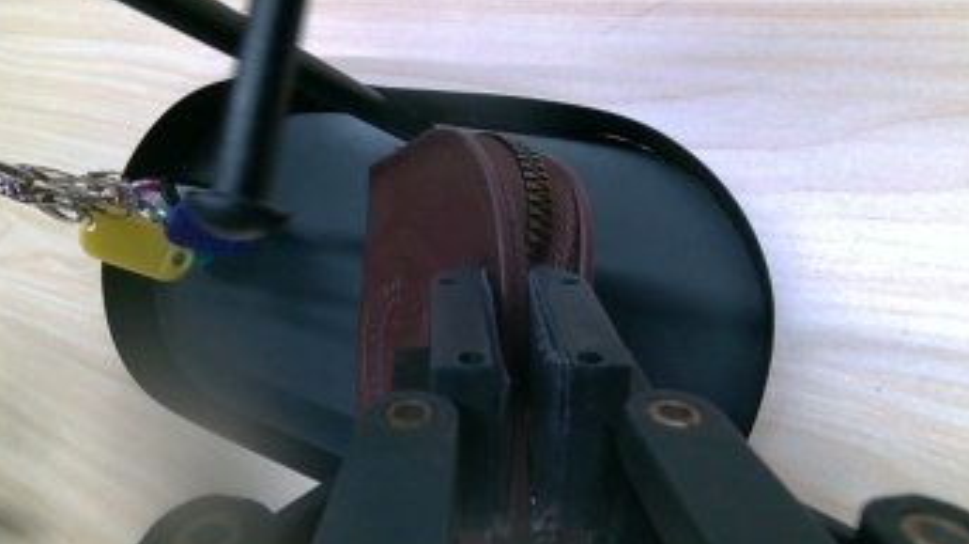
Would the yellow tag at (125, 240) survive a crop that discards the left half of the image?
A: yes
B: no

B

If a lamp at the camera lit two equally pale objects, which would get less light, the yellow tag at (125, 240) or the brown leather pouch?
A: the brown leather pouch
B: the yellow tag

B

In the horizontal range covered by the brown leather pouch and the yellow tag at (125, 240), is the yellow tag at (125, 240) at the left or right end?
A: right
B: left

B

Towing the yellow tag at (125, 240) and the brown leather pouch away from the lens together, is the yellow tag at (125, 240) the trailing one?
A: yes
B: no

B

